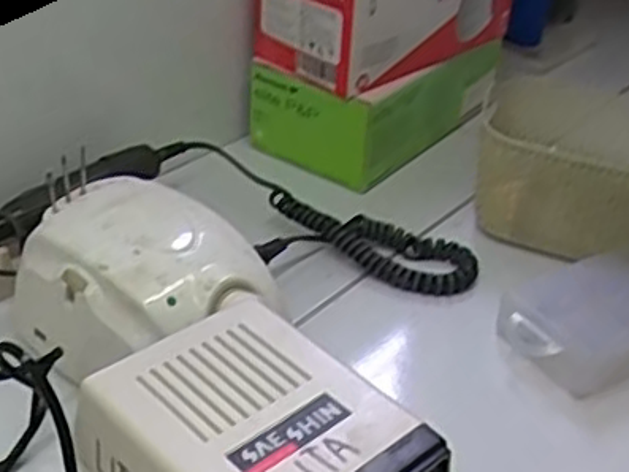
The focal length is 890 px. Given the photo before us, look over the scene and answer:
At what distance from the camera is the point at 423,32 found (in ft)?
2.212

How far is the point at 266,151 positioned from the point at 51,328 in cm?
28.7

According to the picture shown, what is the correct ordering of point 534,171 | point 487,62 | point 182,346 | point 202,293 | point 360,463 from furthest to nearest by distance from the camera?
point 487,62, point 534,171, point 202,293, point 182,346, point 360,463

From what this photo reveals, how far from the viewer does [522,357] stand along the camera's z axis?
0.522m

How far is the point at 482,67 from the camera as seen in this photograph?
796mm

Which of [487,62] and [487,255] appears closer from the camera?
[487,255]

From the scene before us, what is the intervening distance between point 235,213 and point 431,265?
15.7 cm

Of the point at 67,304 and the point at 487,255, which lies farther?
the point at 487,255

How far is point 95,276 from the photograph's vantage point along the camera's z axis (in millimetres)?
455

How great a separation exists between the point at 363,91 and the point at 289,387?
1.071ft

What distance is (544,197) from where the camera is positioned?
0.601 m

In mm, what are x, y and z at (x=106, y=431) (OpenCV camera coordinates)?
(-84, 79, 359)

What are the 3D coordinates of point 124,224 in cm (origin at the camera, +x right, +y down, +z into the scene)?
(-10.1, -0.6, 47.4)

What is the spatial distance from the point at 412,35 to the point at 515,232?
0.166 metres

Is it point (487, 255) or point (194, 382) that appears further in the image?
point (487, 255)

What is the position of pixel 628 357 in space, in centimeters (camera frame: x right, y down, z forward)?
(18.4, 7.1, 52.6)

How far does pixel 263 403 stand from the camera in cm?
36.6

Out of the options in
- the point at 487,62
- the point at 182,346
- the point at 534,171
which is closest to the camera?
the point at 182,346

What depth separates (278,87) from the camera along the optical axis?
682 millimetres

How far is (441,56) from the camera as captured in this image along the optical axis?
711 mm

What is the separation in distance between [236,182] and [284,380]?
297 millimetres

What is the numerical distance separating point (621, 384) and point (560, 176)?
141mm

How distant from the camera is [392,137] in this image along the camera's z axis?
0.696 m
